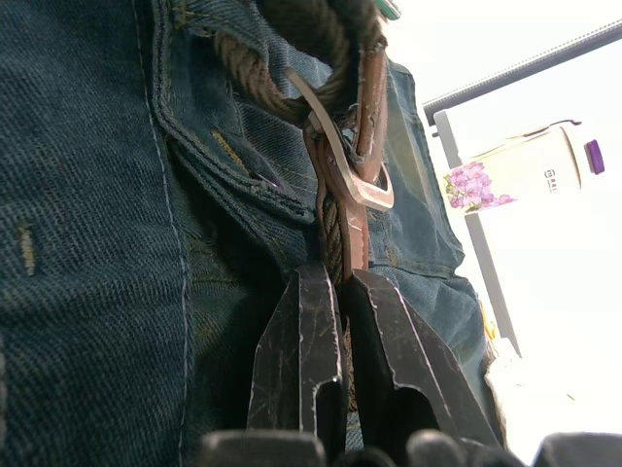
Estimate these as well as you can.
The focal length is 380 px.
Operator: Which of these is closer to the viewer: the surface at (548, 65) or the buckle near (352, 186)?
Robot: The buckle near (352, 186)
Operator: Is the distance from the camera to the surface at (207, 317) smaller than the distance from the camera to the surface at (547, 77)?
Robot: Yes
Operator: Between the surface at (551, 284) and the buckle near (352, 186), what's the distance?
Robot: 32.0 inches
